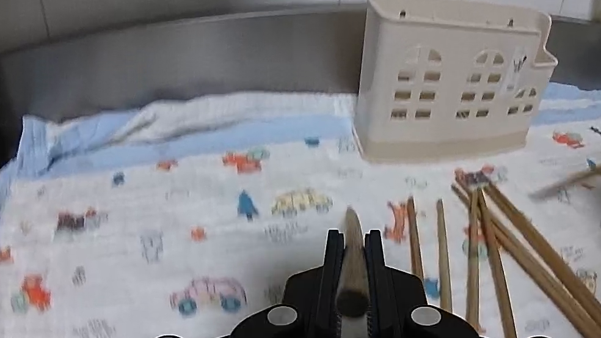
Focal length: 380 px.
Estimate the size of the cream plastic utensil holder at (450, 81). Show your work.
True size ≈ 15.5 cm
Edges: (449, 159), (462, 0)
Apparent size = √((462 - 449)² + (159 - 0)²) = 160 px
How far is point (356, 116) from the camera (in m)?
0.371
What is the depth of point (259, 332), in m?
0.073
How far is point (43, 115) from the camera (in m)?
0.311
